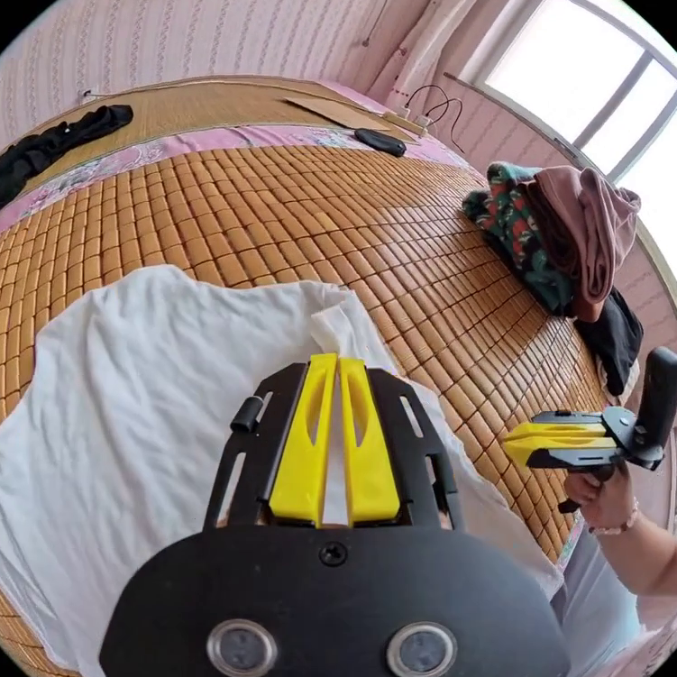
Now find how far the point at (418, 381) is from the point at (234, 397). Report lengths in mm. Just the number.
196
How far back from the lens is the point at (234, 397) (mm)? Just the number.
206
Distance of the point at (288, 390) from the lens (mm)? Just the number.
96
